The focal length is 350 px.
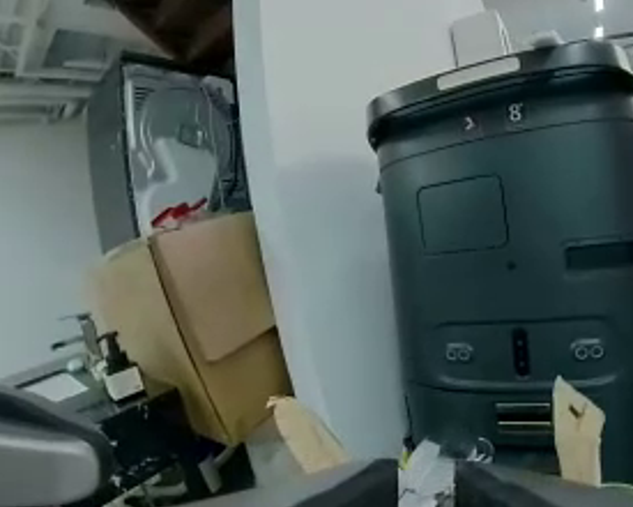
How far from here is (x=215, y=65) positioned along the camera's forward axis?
2.203 m

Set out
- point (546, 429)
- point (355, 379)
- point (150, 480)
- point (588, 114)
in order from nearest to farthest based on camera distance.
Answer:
point (588, 114), point (546, 429), point (150, 480), point (355, 379)

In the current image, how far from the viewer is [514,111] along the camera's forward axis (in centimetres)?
47.3

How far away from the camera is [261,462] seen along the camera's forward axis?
1072 millimetres

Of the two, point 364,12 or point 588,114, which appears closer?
point 588,114

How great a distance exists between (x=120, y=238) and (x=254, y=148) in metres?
1.006

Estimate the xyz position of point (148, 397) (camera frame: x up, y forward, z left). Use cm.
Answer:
(-28.1, 68.8, 35.6)

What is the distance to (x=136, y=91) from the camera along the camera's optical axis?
137.5cm

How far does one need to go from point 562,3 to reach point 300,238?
5837 millimetres

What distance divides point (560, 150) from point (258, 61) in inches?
24.12

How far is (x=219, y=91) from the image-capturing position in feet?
5.464

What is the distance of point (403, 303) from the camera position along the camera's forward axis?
667 mm

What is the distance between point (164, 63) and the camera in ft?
4.819

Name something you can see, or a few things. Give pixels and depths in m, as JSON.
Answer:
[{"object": "dark grey machine", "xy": [525, 273], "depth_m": 0.484}]

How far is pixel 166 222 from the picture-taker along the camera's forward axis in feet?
3.638

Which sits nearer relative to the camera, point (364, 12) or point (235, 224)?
point (235, 224)

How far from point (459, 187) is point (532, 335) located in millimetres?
282

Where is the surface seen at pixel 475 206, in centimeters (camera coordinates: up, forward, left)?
(8.3, 52.9, -25.6)
